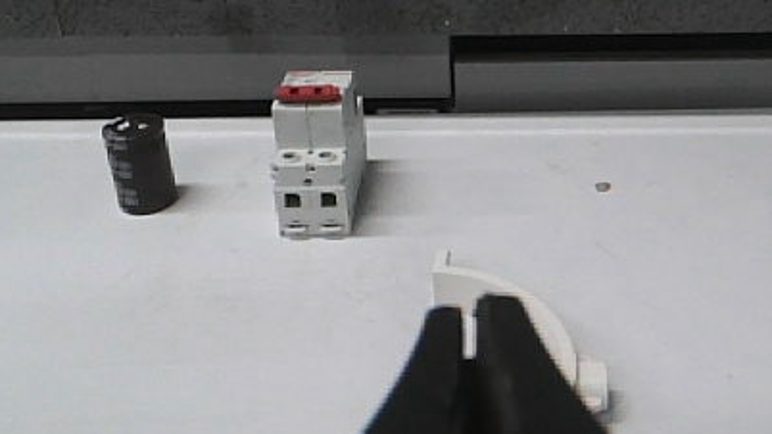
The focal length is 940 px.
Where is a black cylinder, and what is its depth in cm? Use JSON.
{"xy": [137, 148], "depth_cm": 48.1}
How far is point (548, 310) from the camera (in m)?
0.39
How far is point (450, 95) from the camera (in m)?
0.60
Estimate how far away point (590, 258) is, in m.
0.45
